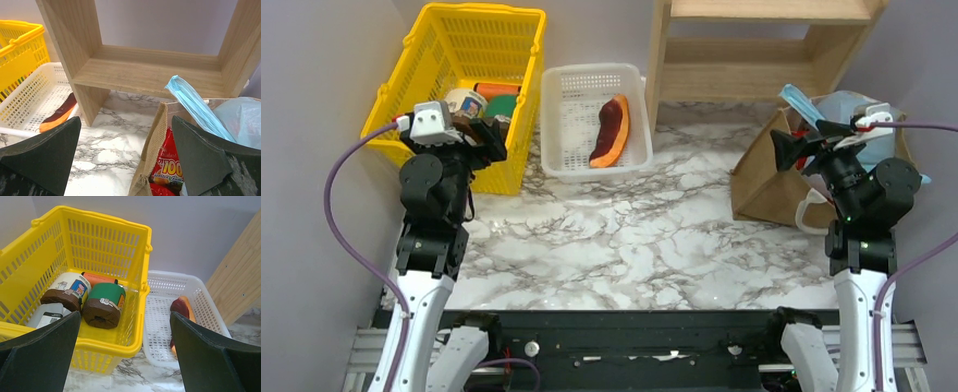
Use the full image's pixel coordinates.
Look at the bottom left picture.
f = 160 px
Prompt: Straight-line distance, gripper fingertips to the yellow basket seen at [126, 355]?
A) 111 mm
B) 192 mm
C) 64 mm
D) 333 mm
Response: A)

